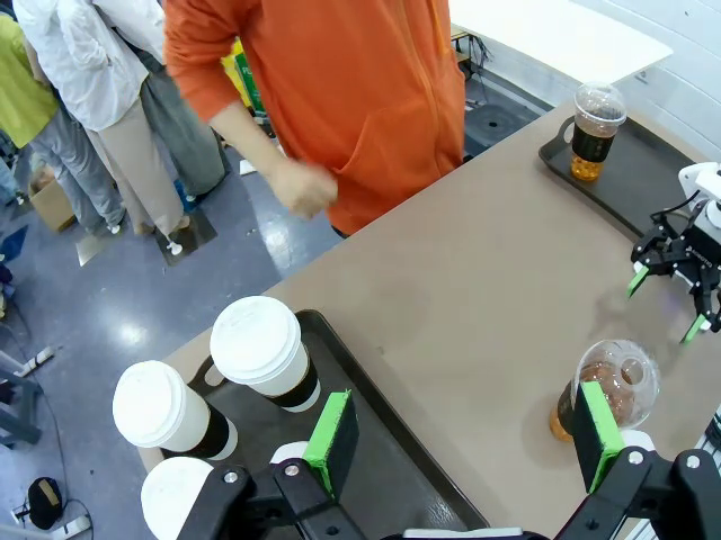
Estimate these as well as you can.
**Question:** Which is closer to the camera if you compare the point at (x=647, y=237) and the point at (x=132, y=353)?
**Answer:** The point at (x=647, y=237) is closest.

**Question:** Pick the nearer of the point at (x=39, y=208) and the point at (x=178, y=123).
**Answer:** The point at (x=178, y=123) is closest.

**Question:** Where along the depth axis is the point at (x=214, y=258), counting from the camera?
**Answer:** I'd estimate 183 cm.

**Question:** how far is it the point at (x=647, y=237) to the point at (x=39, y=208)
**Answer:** I get 288 cm.

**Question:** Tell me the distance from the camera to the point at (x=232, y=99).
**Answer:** The point at (x=232, y=99) sits about 58 cm away.

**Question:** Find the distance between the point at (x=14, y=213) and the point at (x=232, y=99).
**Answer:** It comes to 339 cm.

